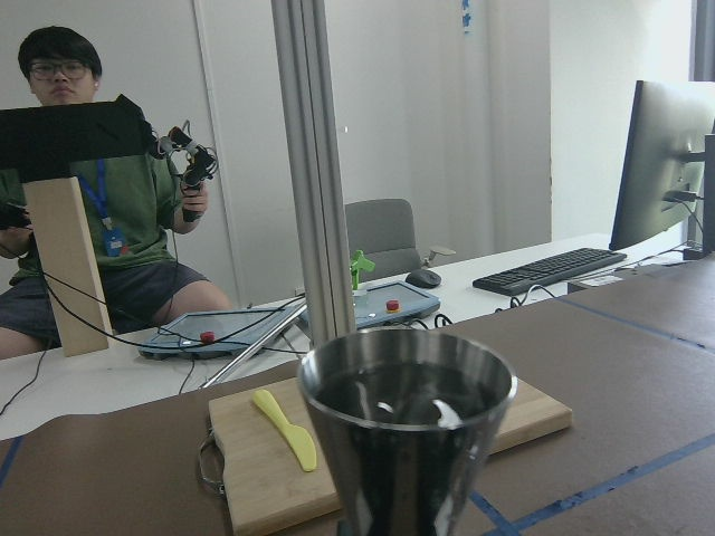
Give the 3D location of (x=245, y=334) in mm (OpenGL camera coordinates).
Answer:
(-238, -134, -1097)

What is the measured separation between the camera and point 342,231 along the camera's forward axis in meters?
0.693

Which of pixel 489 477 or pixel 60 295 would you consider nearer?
pixel 489 477

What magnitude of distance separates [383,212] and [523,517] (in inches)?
83.46

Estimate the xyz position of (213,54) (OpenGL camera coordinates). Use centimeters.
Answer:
(-67.3, 101.4, -242.6)

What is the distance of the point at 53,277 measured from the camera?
3.728ft

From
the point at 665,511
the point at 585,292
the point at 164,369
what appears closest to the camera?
the point at 665,511

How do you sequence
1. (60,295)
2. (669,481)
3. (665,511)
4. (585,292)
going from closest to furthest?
(665,511)
(669,481)
(585,292)
(60,295)

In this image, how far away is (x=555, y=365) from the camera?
2.110 ft

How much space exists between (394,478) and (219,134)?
8.277 ft

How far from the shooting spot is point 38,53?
55.04 inches

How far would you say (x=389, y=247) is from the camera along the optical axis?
2.502m

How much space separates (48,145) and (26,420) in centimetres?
56.3

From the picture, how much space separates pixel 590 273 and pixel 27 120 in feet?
4.425

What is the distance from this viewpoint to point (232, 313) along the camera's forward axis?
125.5 centimetres

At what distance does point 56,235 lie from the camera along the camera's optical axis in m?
1.127

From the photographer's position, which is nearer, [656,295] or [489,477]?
[489,477]

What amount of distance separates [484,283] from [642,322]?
60.2 cm

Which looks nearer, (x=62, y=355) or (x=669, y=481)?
(x=669, y=481)

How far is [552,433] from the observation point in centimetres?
50.2

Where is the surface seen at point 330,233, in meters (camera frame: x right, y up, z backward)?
(-0.037, 0.049, -0.687)

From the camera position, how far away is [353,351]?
0.214 metres

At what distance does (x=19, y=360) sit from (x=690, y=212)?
1576 mm
